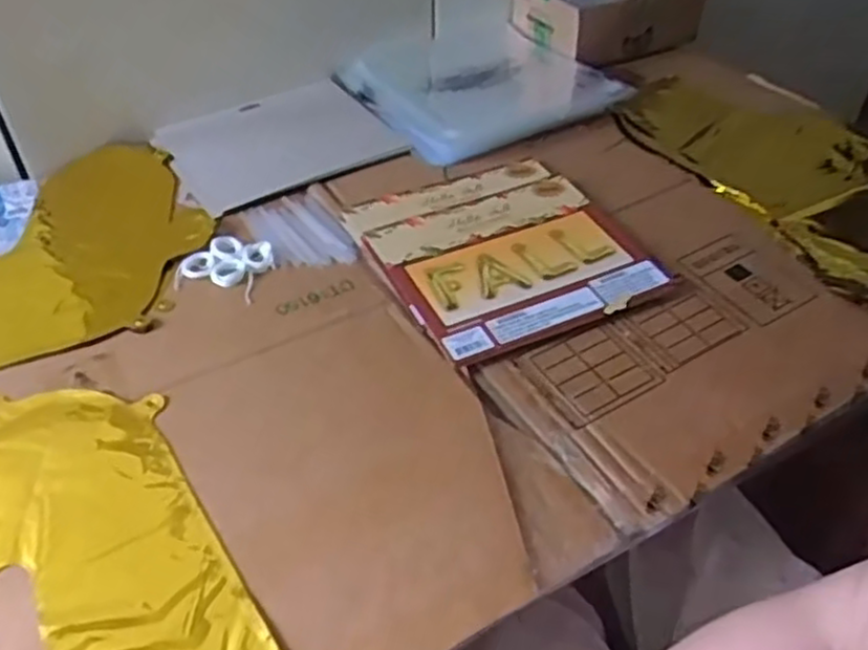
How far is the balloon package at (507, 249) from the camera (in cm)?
63.8
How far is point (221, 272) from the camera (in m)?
0.62
